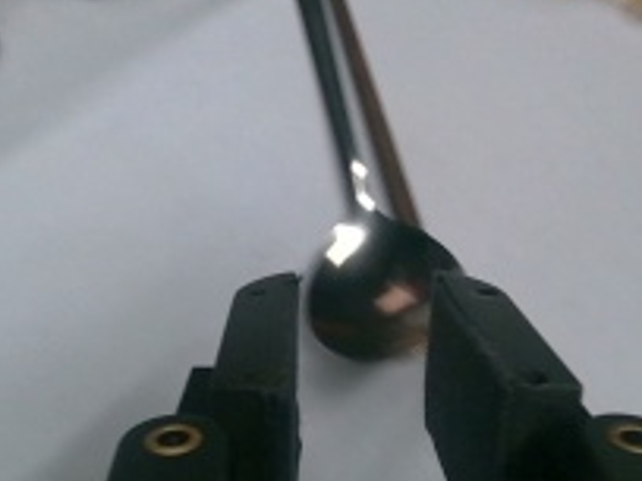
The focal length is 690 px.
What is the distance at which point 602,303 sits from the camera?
176mm

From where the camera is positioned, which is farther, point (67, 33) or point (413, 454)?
point (67, 33)

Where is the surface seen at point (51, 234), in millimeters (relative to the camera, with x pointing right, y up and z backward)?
(-66, 1, -166)

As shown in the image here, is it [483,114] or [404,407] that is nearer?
[404,407]

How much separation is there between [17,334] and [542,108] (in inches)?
6.36

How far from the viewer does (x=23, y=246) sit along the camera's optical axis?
0.535 ft

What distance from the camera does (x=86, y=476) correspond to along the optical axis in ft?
0.443

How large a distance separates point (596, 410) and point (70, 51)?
173 millimetres

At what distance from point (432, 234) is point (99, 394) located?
0.092 metres

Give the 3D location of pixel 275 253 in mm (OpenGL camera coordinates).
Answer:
(-12, -3, -171)

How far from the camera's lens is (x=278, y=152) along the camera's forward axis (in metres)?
0.190

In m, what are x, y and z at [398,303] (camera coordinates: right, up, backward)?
(0.017, -0.014, -0.149)

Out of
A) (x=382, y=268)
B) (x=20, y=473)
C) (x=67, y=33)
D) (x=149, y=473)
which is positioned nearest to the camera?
(x=149, y=473)

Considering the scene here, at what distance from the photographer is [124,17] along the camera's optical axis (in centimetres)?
21.2

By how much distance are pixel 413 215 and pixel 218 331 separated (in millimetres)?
61

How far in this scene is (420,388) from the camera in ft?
0.509

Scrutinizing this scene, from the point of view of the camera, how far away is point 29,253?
0.162m

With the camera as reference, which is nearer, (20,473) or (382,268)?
(20,473)

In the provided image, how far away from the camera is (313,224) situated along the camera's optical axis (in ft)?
0.583

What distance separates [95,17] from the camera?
211mm

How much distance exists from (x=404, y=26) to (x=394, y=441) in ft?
0.451

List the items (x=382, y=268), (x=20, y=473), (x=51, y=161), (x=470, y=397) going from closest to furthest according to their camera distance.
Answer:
1. (x=470, y=397)
2. (x=20, y=473)
3. (x=382, y=268)
4. (x=51, y=161)

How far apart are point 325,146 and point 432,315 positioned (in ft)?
0.326
